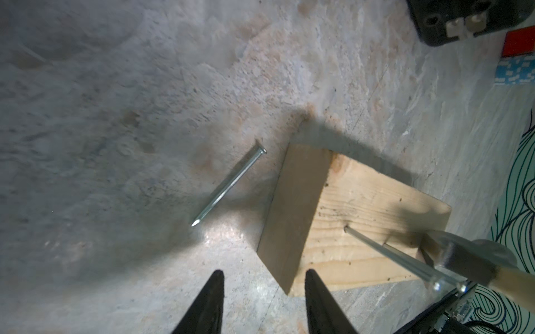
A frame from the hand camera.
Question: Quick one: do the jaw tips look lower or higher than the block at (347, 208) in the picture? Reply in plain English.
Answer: In the picture, the jaw tips appear lower than the block at (347, 208).

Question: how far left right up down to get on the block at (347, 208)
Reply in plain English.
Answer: That's 49 mm to the right and 19 mm up.

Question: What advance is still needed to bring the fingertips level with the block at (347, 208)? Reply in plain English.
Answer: Roughly 27 mm.

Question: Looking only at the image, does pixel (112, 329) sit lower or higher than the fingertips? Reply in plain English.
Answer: In the image, pixel (112, 329) appears lower than the fingertips.

